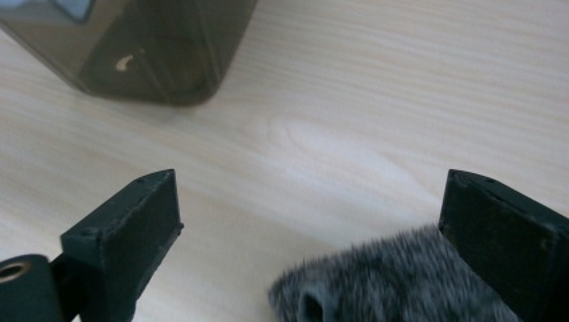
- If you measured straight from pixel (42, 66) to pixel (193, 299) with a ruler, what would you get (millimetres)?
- 241 mm
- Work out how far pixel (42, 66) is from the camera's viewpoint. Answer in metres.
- 0.25 m
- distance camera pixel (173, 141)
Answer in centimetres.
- 21 cm
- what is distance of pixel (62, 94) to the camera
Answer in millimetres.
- 231 mm
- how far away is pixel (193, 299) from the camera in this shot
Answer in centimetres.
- 16 cm
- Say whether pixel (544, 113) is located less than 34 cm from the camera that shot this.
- yep
